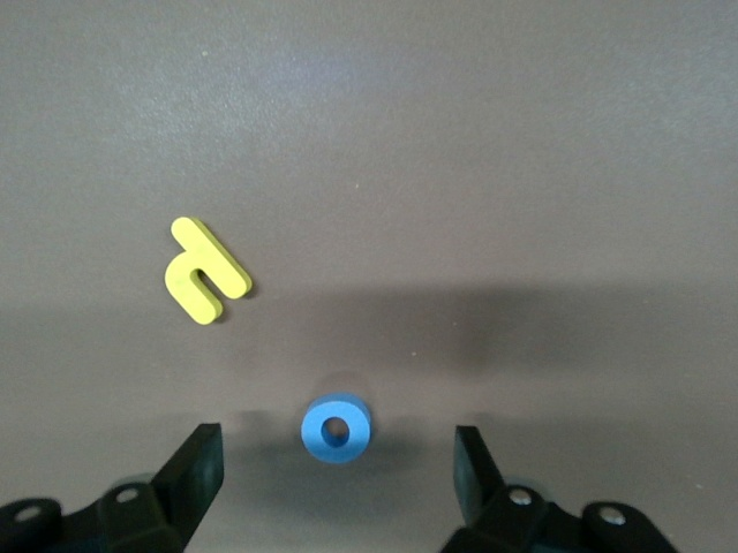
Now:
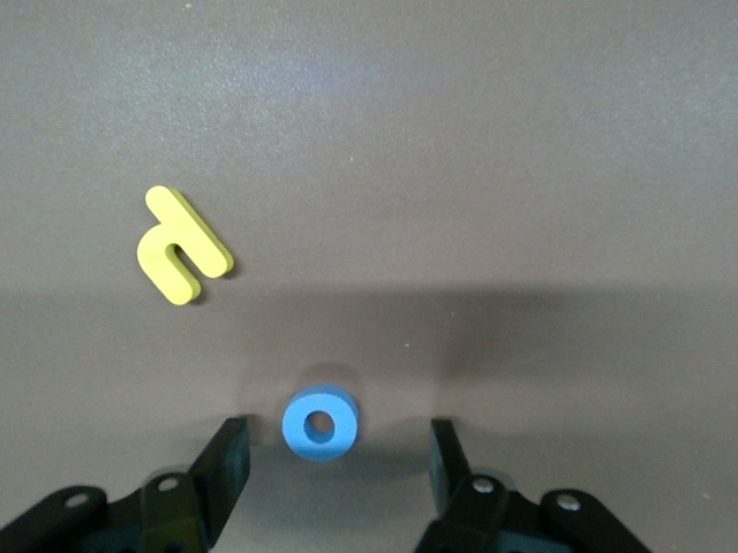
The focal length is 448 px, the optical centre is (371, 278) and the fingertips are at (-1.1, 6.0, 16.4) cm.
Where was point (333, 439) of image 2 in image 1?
[348, 442]
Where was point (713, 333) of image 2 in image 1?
[709, 326]
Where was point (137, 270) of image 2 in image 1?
[165, 293]
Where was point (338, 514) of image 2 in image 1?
[355, 511]
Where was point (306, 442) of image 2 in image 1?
[323, 446]
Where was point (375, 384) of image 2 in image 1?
[385, 389]
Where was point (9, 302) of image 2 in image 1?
[50, 325]
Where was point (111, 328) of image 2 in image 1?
[142, 347]
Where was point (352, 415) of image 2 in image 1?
[365, 420]
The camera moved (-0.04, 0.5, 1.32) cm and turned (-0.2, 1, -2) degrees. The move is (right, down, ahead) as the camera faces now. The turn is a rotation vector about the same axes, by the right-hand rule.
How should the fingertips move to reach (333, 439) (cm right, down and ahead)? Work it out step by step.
Match in image 1: (348, 442)
Lens distortion: small
Without the rotation = (348, 442) rotated by (0.2, -1, 2) degrees = (335, 439)
Shift in x = 335 - 333 = 2 px, too small to triangulate
Estimated depth ≈ 14.8 cm
Right of the camera = (x - centre x) · depth / focal length = (333 - 371) · 14.8 / 448 = -1.3 cm
Down from the camera = (y - centre y) · depth / focal length = (439 - 278) · 14.8 / 448 = 5.3 cm
From the fingertips = (right, down, depth) - fingertips = (-1.3, 5.3, 14.8) - (-1.1, 6.0, 16.4) = (-0.2, -0.7, -1.6) cm
Would closing now pinch that exact spot? yes
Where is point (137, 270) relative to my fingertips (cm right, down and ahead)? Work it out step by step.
Match in image 1: (165, 293)
Lens distortion: small
Without the rotation = (165, 293) rotated by (0.2, -1, 2) degrees = (155, 284)
Shift in x = 155 - 137 = 18 px
Pixels from centre = 155 - 371 = -216 px
Depth = (focal length · move right - pixels from centre · move ahead) / shift = (448 · (-0.04) - (-216) · 1.32) / 18 = (-17.92 - (-285.12)) / 18 = 267.2 / 18 = 14.8 cm
Right of the camera = (x - centre x) · depth / focal length = (137 - 371) · 14.8 / 448 = -7.7 cm
Down from the camera = (y - centre y) · depth / focal length = (270 - 278) · 14.8 / 448 = -0.3 cm
From the fingertips = (right, down, depth) - fingertips = (-7.7, -0.3, 14.8) - (-1.1, 6.0, 16.4) = (-6.6, -6.3, -1.6) cm
Would closing now pinch that exact spot? no
